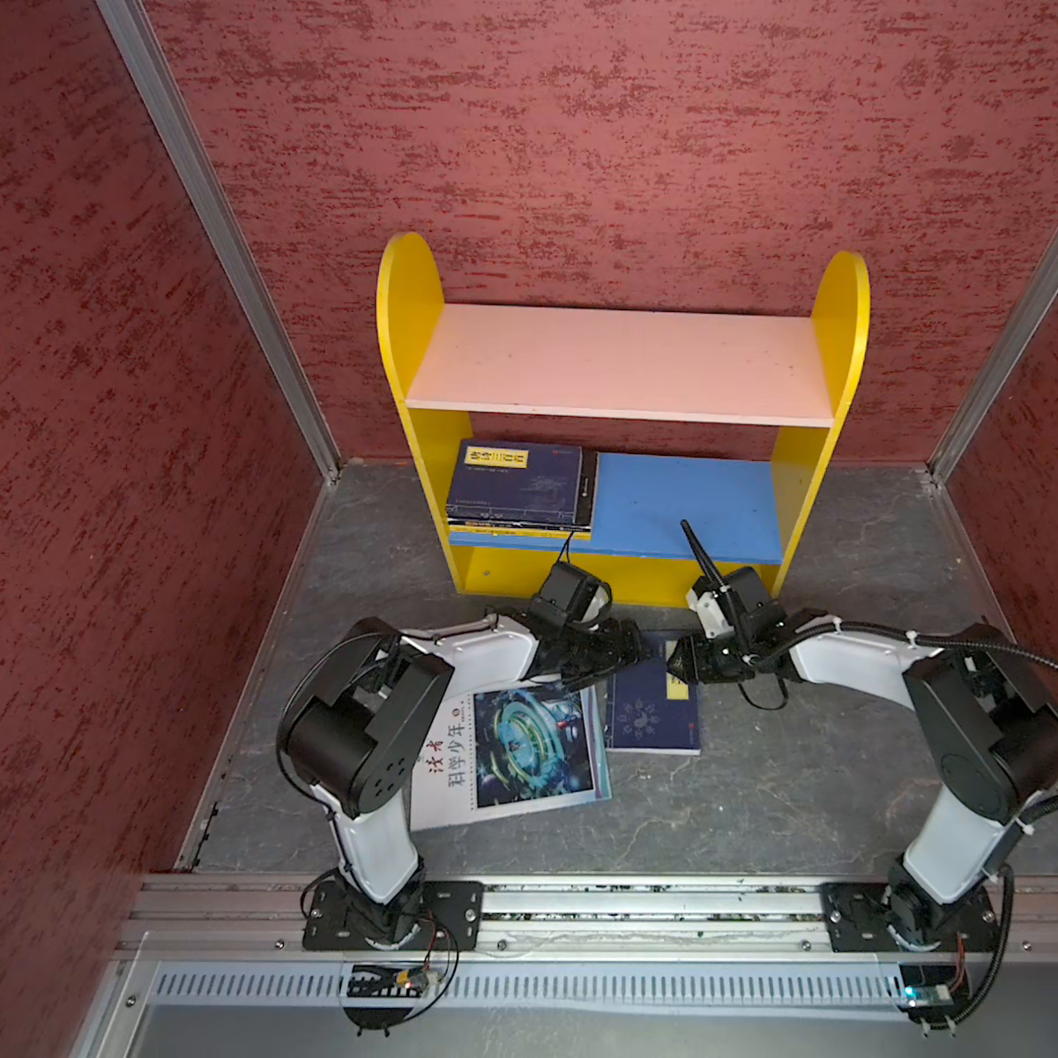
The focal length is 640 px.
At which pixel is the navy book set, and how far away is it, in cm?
(510, 484), 94.9 cm
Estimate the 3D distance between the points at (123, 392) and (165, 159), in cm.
32.8
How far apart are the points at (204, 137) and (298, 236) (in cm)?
15.0
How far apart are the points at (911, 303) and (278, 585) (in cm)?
115.7
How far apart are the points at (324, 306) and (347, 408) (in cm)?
21.0
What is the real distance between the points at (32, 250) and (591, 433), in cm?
80.2
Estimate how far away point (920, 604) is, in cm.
105.0
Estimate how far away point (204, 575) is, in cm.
88.4
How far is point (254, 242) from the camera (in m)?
0.950
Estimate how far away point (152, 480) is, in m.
0.784
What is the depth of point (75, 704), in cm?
67.1
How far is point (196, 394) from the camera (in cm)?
87.4
